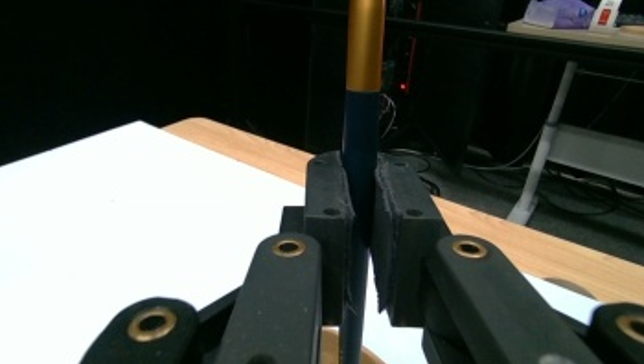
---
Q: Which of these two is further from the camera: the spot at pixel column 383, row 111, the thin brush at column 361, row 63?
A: spot at pixel column 383, row 111
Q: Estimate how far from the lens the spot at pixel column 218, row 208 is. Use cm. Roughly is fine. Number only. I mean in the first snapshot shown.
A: 38
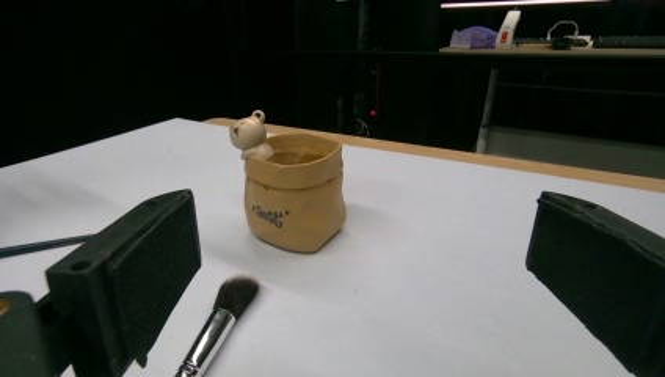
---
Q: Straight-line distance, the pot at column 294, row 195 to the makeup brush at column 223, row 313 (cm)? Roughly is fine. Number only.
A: 9
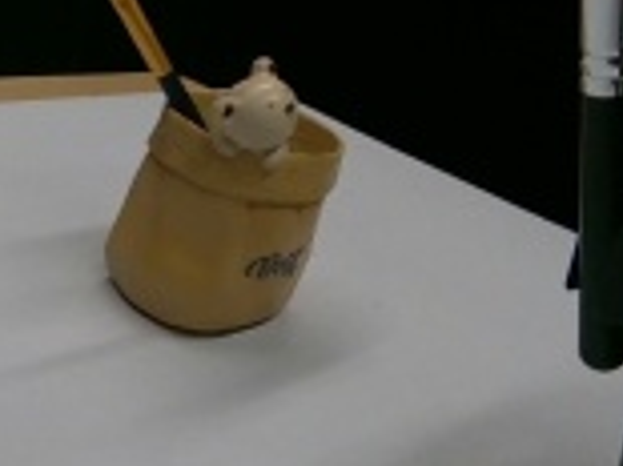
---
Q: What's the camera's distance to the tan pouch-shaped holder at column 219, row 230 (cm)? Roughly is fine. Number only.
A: 32
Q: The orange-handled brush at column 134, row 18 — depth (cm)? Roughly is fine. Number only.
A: 31
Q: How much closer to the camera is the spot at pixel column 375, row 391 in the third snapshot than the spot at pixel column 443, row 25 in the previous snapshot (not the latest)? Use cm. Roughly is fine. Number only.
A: 109
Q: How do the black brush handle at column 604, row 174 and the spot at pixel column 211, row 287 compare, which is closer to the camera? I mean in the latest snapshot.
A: black brush handle at column 604, row 174
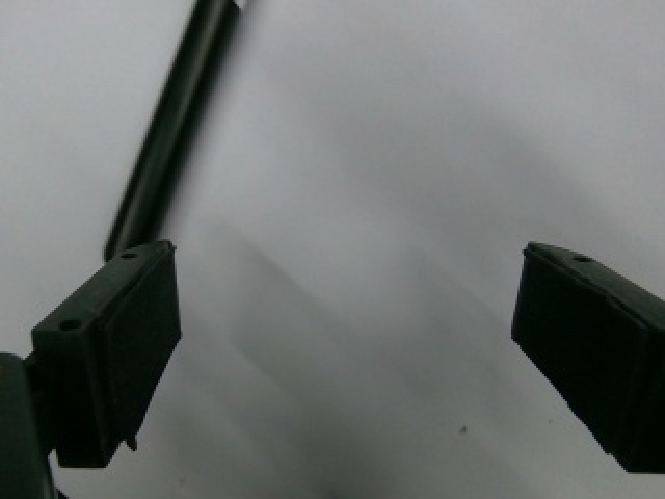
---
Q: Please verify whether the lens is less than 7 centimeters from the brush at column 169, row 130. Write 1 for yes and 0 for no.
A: 0
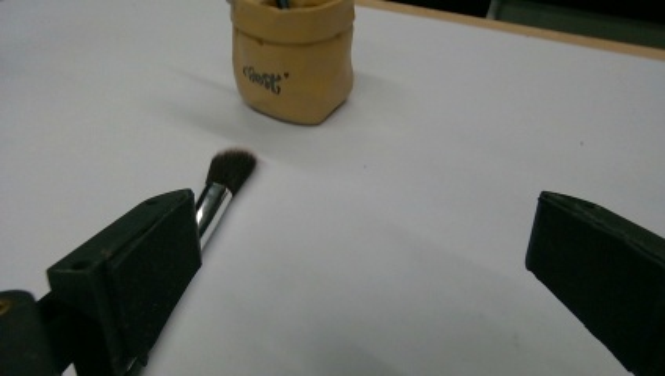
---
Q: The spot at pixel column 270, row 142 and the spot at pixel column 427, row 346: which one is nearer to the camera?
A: spot at pixel column 427, row 346
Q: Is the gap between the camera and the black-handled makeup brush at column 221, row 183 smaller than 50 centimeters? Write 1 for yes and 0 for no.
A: 1
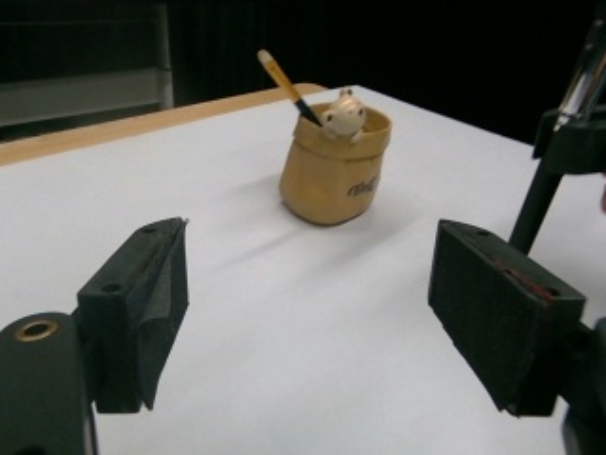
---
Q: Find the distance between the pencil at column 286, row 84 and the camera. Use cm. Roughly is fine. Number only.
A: 29
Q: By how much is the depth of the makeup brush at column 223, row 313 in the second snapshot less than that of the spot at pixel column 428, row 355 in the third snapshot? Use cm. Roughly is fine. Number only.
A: 19
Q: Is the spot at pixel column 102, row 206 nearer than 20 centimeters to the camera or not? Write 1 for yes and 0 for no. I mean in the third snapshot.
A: 0
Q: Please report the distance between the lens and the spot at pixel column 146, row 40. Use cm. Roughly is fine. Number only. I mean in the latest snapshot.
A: 160
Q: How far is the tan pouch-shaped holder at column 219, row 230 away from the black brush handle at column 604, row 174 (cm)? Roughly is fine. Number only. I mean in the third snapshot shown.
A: 15
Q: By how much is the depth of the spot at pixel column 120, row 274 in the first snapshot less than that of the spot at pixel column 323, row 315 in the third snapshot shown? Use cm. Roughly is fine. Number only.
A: 9
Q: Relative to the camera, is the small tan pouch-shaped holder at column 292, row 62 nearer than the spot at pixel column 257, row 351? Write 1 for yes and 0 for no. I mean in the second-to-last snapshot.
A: 0
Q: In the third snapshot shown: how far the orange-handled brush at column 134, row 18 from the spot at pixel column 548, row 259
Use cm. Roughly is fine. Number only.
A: 33
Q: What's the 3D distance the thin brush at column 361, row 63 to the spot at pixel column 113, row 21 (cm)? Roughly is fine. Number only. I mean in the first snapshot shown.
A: 107
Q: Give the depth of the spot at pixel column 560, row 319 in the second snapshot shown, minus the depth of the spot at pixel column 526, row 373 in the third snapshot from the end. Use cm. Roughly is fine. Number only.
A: 8
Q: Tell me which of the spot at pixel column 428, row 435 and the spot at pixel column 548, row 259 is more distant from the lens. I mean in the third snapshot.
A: spot at pixel column 548, row 259
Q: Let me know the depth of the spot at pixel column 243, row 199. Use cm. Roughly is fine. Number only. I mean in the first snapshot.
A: 40
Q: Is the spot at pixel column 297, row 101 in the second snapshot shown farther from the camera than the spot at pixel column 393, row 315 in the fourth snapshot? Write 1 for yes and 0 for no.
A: 1
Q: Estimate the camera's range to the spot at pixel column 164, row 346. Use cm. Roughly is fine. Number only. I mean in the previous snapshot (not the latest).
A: 13
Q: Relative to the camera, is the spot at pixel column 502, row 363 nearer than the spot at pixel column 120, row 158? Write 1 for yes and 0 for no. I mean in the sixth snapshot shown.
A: 1
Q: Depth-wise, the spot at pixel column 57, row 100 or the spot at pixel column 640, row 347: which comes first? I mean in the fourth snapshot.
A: spot at pixel column 640, row 347
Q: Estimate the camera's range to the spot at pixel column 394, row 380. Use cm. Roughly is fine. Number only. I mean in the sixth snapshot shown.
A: 23
